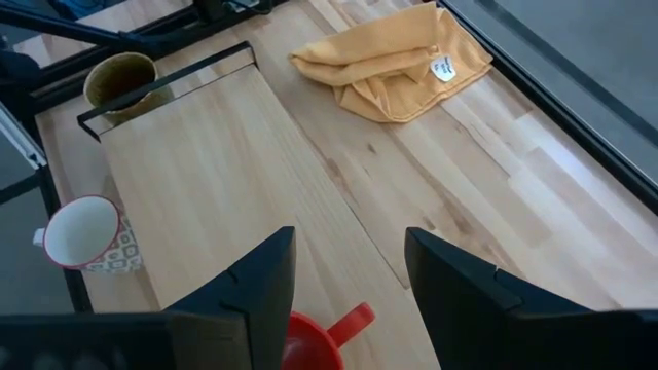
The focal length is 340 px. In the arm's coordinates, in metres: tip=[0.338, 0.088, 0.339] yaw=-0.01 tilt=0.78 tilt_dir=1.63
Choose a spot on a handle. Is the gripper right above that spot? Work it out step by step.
Handle: pixel (360, 318)
Spot straight below the gripper: (356, 298)
Error right in the picture ≈ 0.001 m
Error up in the picture ≈ -0.020 m
Picture right, in the arm's axes = (cos(yaw), sin(yaw)) = (cos(-0.01), sin(-0.01)) = (1.000, -0.010)
Picture up, in the arm's axes = (-sin(yaw), cos(yaw)) = (0.010, 1.000)
Move = error right · picture right + error up · picture up = 0.001 · (1.000, -0.010) + (-0.020) · (0.010, 1.000) = (0.001, -0.020) m
New position = tip + move = (0.338, 0.088) + (0.001, -0.020) = (0.339, 0.068) m
Distance to move = √(0.001² + (-0.020)²) = 0.02002 m
Lined up (within 0.02 m)? 0.02002 ≥ 0.02, so no
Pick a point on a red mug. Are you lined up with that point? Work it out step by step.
Red mug: pixel (314, 343)
Spot straight below the gripper: (356, 298)
Error right in the picture ≈ -0.029 m
Error up in the picture ≈ -0.035 m
Picture right, in the arm's axes = (cos(yaw), sin(yaw)) = (cos(-0.01), sin(-0.01)) = (1.000, -0.010)
Picture up, in the arm's axes = (-sin(yaw), cos(yaw)) = (0.010, 1.000)
Move = error right · picture right + error up · picture up = -0.029 · (1.000, -0.010) + (-0.035) · (0.010, 1.000) = (-0.029, -0.035) m
New position = tip + move = (0.338, 0.088) + (-0.029, -0.035) = (0.309, 0.053) m
Distance to move = √((-0.029)² + (-0.035)²) = 0.045 m
Lined up (within 0.02 m)? 0.045 ≥ 0.02, so no
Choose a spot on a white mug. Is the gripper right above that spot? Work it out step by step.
White mug: pixel (87, 242)
Spot straight below the gripper: (356, 298)
Error right in the picture ≈ -0.297 m
Error up in the picture ≈ 0.063 m
Picture right, in the arm's axes = (cos(yaw), sin(yaw)) = (cos(-0.01), sin(-0.01)) = (1.000, -0.010)
Picture up, in the arm's axes = (-sin(yaw), cos(yaw)) = (0.010, 1.000)
Move = error right · picture right + error up · picture up = -0.297 · (1.000, -0.010) + 0.063 · (0.010, 1.000) = (-0.296, 0.066) m
New position = tip + move = (0.338, 0.088) + (-0.296, 0.066) = (0.042, 0.154) m
Distance to move = √((-0.296)² + 0.066²) = 0.303 m
Lined up (within 0.02 m)? 0.303 ≥ 0.02, so no
